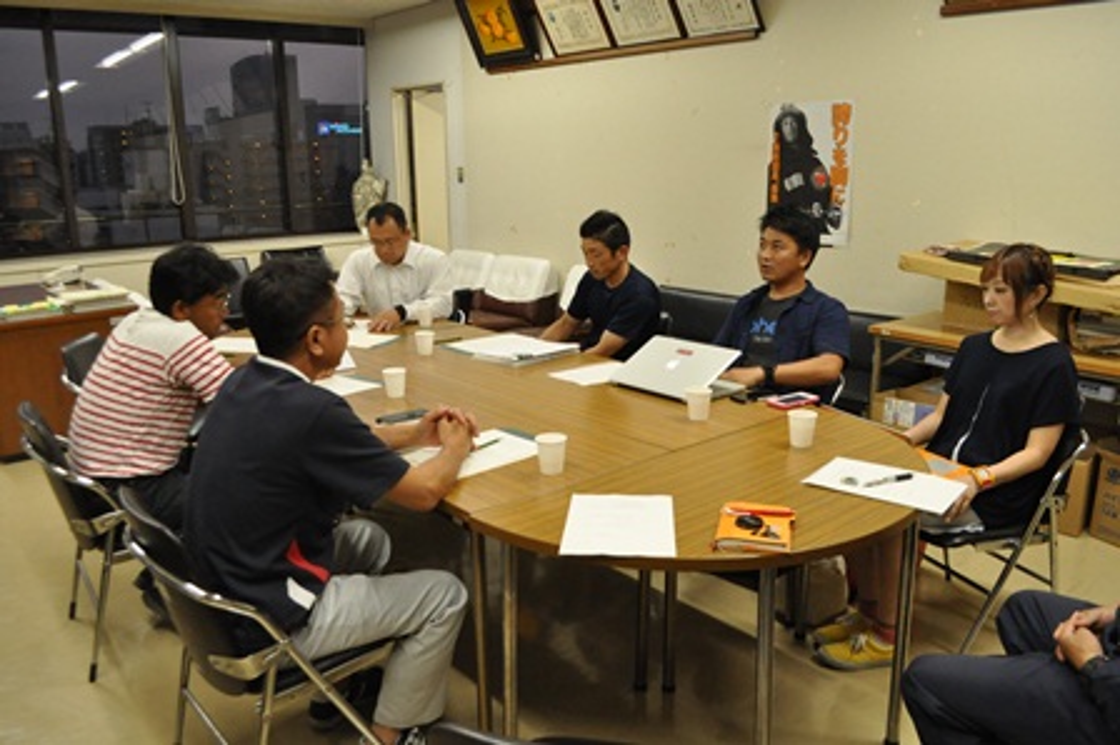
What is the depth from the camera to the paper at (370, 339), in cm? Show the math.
Opposite edges: (347, 330), (397, 339)
Real size across the line of sight ≈ 21.1 cm
Size in pixels = sqrt((397 - 347)^2 + (339 - 330)^2) = 51 px
Focal length ≈ 840 px
Depth = focal length * real size / size in pixels = 840 * 21.1 / 51 = 347.5 cm
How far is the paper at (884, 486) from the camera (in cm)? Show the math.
Opposite edges: (819, 467), (957, 500)
Real size across the line of sight ≈ 31.2 cm
Size in pixels = sqrt((957 - 819)^2 + (500 - 467)^2) = 142 px
Depth = focal length * real size / size in pixels = 840 * 31.2 / 142 = 184.6 cm
